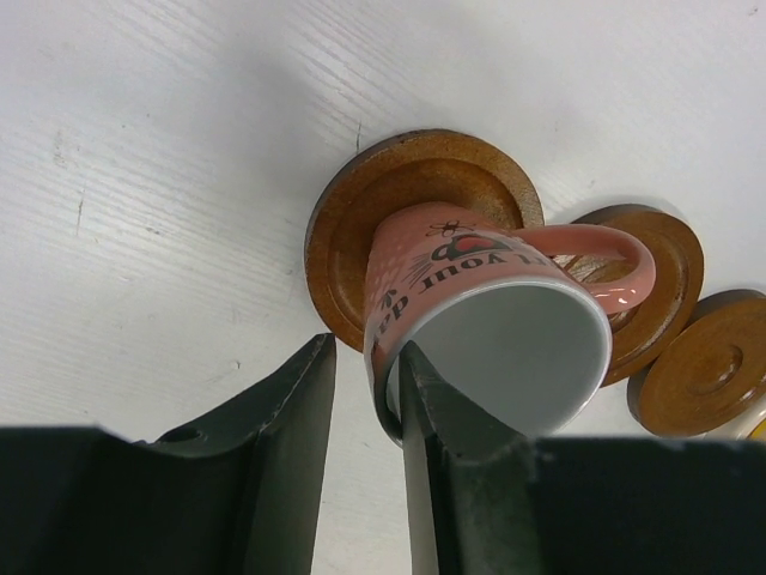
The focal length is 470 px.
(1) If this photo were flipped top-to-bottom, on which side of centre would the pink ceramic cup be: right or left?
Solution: Right
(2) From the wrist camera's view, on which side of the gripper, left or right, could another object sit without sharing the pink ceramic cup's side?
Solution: Left
